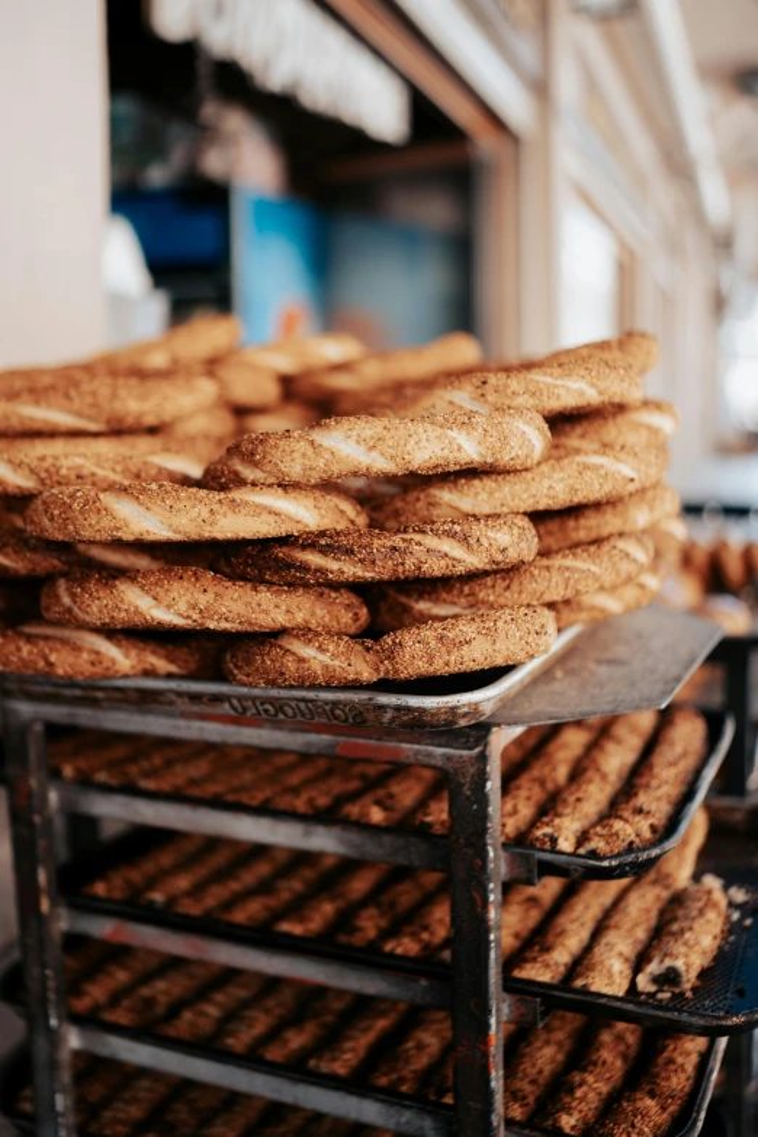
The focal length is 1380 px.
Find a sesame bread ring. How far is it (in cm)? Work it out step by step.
Pixel: (384, 449)
Edges: (209, 469), (549, 434)
Size in the image = sqrt((549 - 209)^2 + (469 - 434)^2) = 342 px
Physical size: about 15.8 cm
Depth = focal length * physical size / size in the image = 1380 * 15.8 / 342 = 63.8 cm
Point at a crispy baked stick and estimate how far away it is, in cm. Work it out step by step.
Pixel: (636, 919)
Edges: (588, 989), (703, 811)
Size in the image = sqrt((703 - 588)^2 + (989 - 811)^2) = 212 px
Physical size: about 11.3 cm
Depth = focal length * physical size / size in the image = 1380 * 11.3 / 212 = 73.6 cm
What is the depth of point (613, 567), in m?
0.703
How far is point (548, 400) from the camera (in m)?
0.697
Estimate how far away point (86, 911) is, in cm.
74.5
